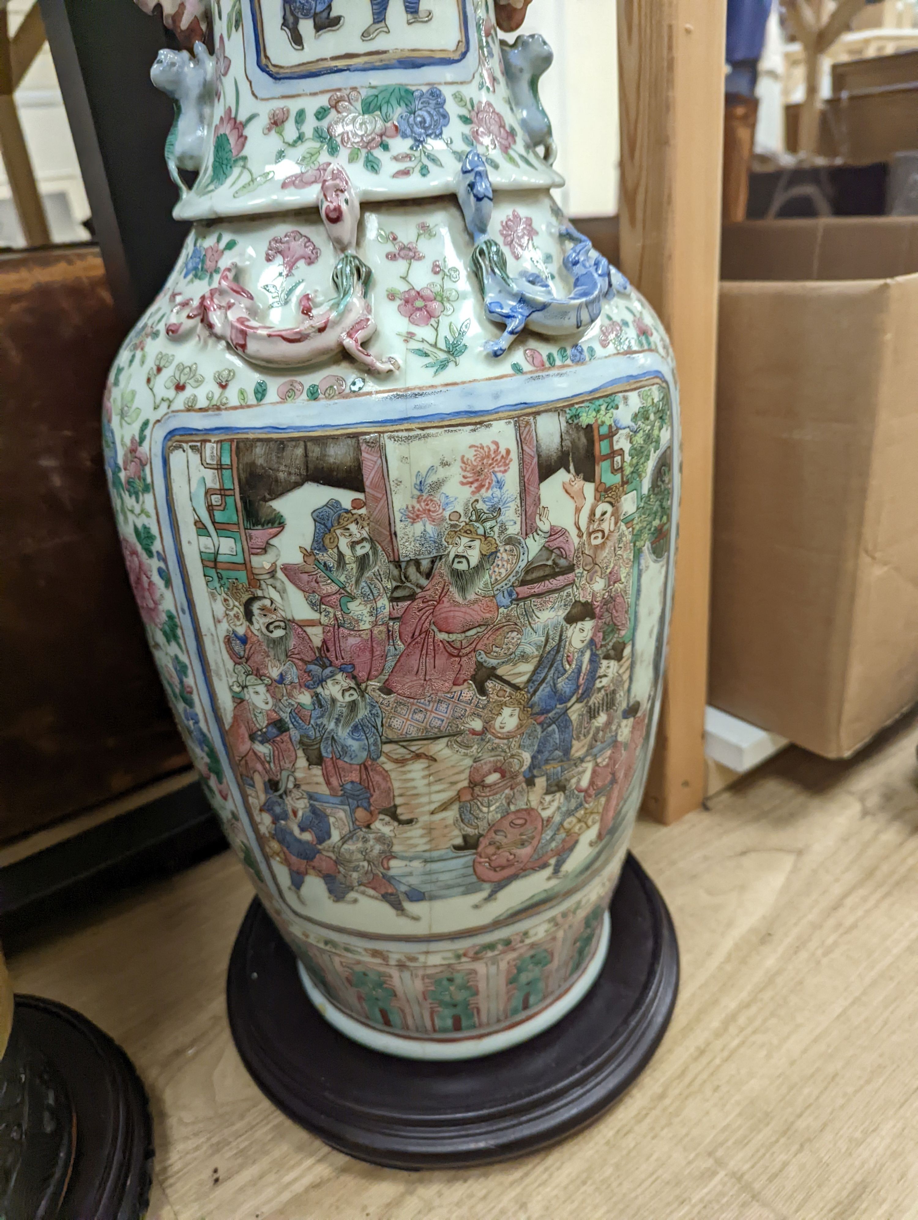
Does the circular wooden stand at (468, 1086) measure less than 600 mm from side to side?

Yes

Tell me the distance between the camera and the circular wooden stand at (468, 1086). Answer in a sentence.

From where the picture was taken, the circular wooden stand at (468, 1086) is about 792 mm away.

